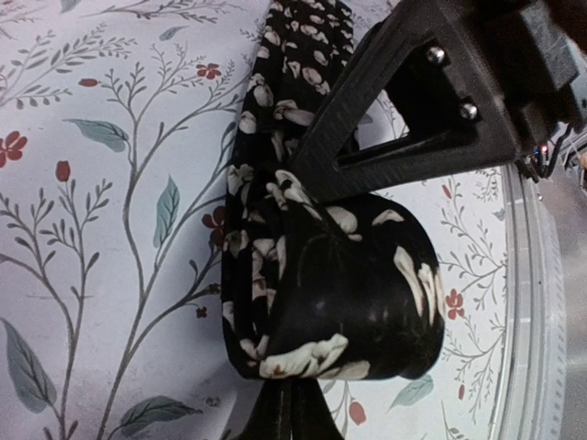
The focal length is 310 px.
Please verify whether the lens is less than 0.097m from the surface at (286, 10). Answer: no
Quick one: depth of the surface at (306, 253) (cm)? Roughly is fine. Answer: approximately 7cm
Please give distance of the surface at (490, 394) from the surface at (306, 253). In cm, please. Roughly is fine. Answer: approximately 16cm
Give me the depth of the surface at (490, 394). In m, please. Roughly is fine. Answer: approximately 0.14m
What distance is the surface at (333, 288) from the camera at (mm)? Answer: approximately 68mm
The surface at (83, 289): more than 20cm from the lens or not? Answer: no
